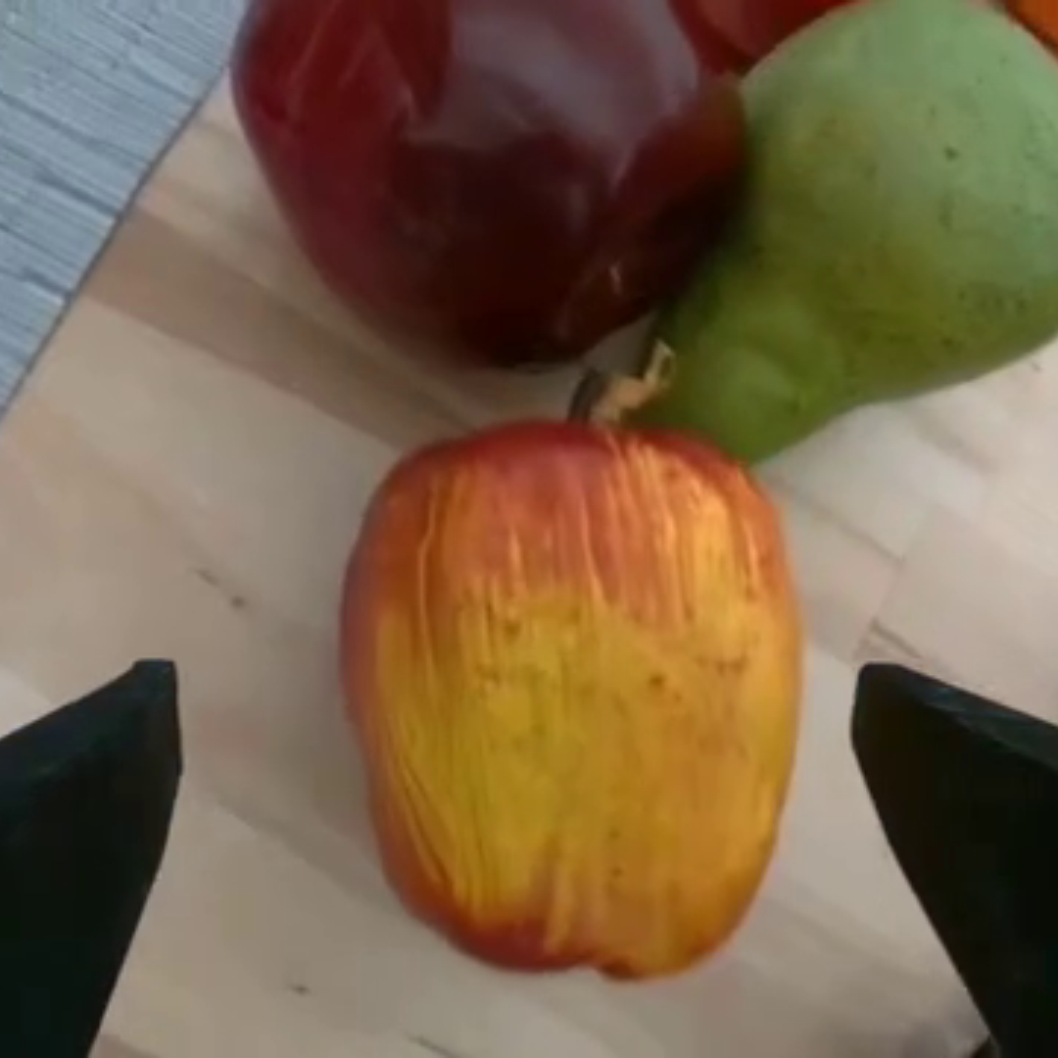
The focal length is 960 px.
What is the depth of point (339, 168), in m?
0.152
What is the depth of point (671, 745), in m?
0.132
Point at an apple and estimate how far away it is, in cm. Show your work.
Position in the image: (574, 692)
Opposite edges: (571, 418), (571, 968)
Size in the image = 968 - 418 = 550 px
Real size ≈ 8.0 cm
Depth = focal length × real size / size in the image = 960 × 8.0 / 550 = 14.0 cm
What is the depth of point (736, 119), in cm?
16.1
